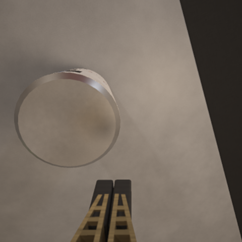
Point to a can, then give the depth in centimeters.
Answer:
(68, 118), 12.4 centimeters

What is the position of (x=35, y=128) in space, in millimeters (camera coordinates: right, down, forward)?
(-59, 5, 123)

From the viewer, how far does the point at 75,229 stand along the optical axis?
29.7 cm

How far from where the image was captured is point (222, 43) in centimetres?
113.5

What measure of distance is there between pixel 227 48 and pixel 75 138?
138.7cm

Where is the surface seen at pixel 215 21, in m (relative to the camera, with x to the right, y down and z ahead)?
(0.618, -0.659, 1.085)

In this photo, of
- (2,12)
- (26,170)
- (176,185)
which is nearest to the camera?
(2,12)

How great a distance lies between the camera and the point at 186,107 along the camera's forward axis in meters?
0.25

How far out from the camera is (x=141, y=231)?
0.32 m

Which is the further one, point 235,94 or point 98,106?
point 235,94

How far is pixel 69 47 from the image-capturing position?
20.9cm

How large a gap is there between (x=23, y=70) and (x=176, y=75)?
0.634 feet

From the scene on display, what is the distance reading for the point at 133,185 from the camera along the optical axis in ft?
0.93

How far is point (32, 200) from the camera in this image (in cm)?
26.9

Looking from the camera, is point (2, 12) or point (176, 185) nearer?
point (2, 12)

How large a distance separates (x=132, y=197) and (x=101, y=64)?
0.22 meters

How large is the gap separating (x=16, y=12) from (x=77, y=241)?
0.23 meters

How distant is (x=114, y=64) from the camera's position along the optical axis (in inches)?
8.69
